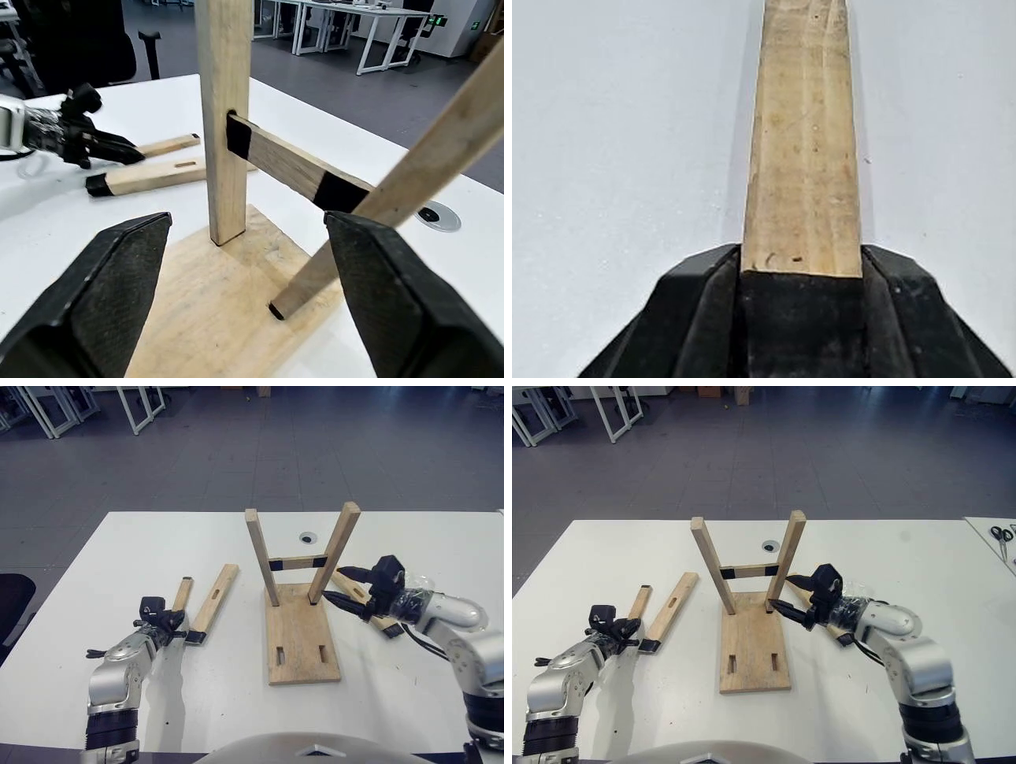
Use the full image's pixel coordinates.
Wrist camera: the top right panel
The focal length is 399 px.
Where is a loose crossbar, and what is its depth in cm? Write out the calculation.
Pixel: (803, 124)
Opposite edges: (747, 191), (857, 191)
Size in the image = 857 - 747 = 110 px
Real size: about 2.8 cm
Depth = focal length * real size / size in the image = 399 * 2.8 / 110 = 10.2 cm
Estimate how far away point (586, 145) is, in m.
0.116
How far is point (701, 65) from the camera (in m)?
0.131
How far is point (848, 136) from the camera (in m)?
0.111
